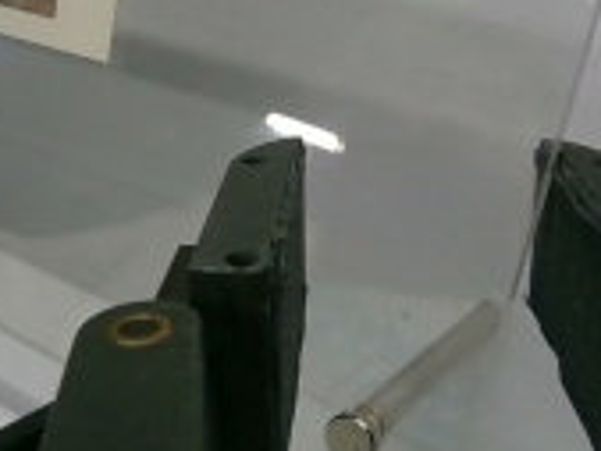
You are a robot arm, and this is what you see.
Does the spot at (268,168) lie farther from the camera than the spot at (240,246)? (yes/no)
yes
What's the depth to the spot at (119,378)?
67 millimetres
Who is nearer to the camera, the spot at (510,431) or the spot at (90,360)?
the spot at (90,360)
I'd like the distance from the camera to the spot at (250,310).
78 millimetres
